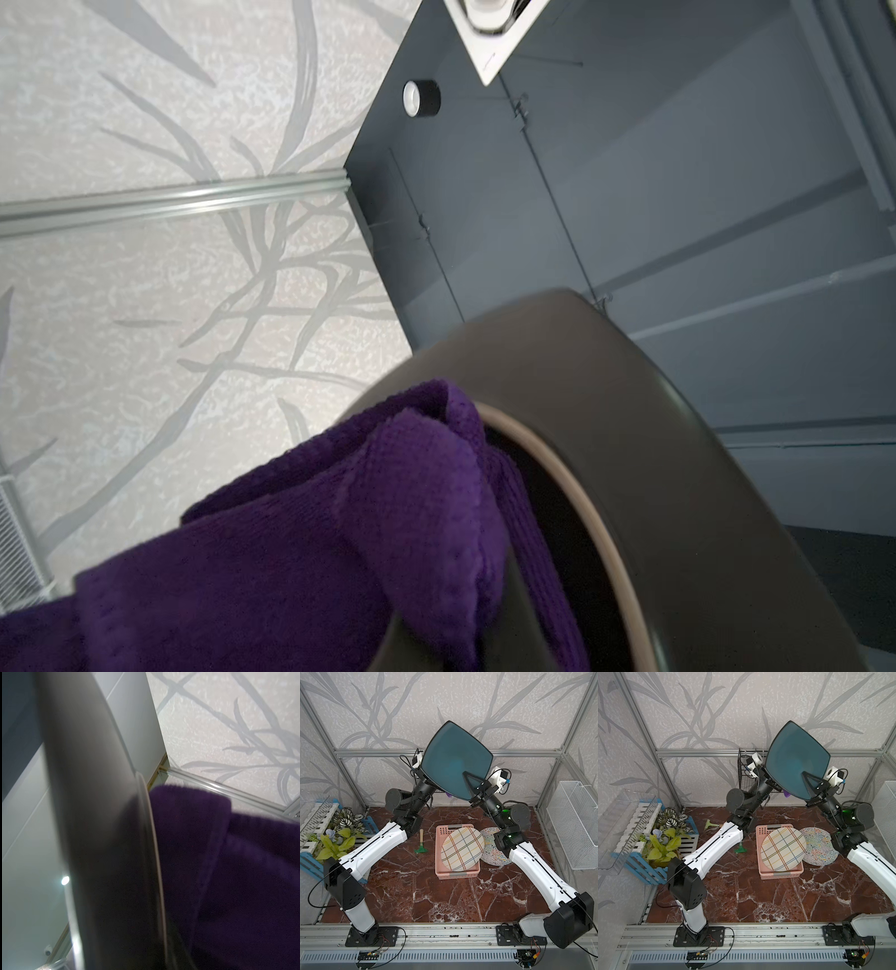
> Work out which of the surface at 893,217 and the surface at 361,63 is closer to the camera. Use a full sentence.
Looking at the surface at 893,217 and the surface at 361,63, the camera sits closer to the surface at 361,63.
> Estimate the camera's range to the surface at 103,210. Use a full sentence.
Relative to the camera, the surface at 103,210 sits at a depth of 0.544 m.
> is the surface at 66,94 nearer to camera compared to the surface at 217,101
Yes.
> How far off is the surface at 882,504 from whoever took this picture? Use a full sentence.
The camera depth at the surface at 882,504 is 1.361 m.
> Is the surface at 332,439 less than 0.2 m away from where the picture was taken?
Yes.
